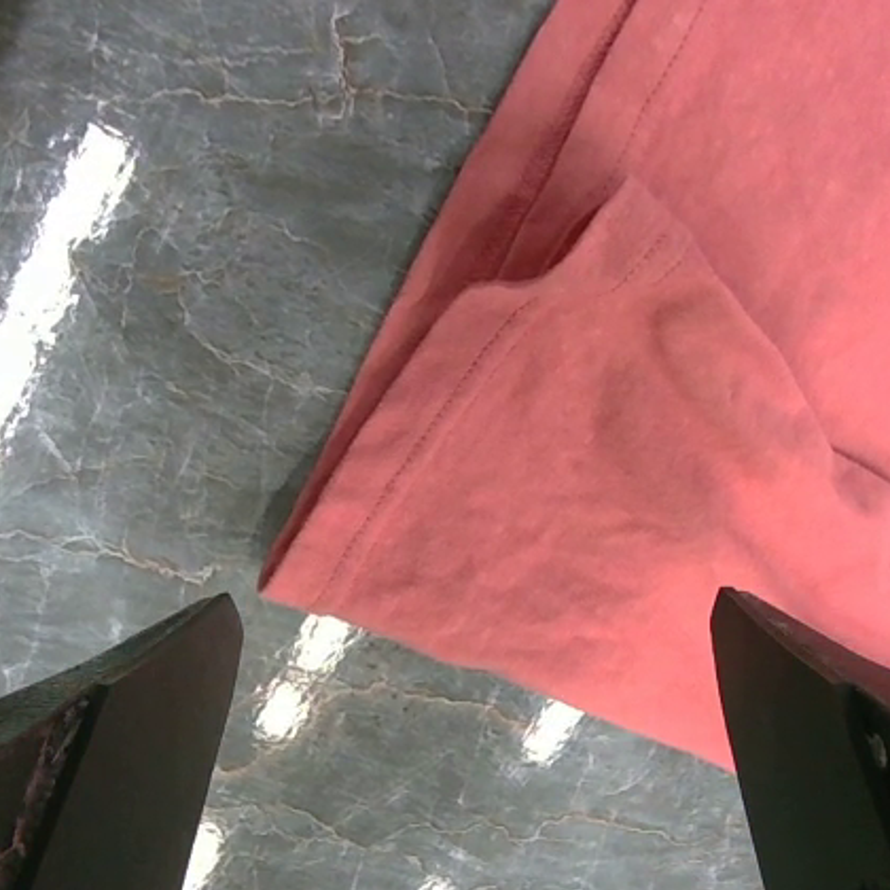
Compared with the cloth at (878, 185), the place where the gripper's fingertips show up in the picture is lower.
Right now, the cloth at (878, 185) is 17 cm from the gripper tips.
